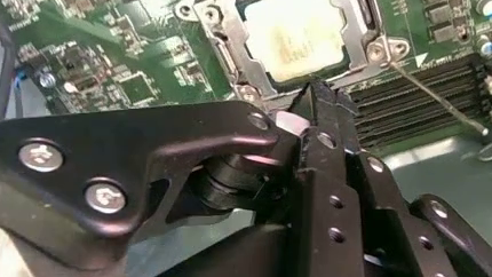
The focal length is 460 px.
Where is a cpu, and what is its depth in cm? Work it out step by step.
Pixel: (291, 33)
Edge pixels: (248, 49), (339, 17)
Apparent span = sqrt((339 - 248)^2 + (49 - 17)^2) = 96 px
Actual span ≈ 4.7 cm
Depth = focal length * actual span / apparent span = 460 * 4.7 / 96 = 22.5 cm
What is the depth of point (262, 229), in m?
0.085
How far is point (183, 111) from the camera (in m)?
0.099
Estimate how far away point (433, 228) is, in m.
0.101
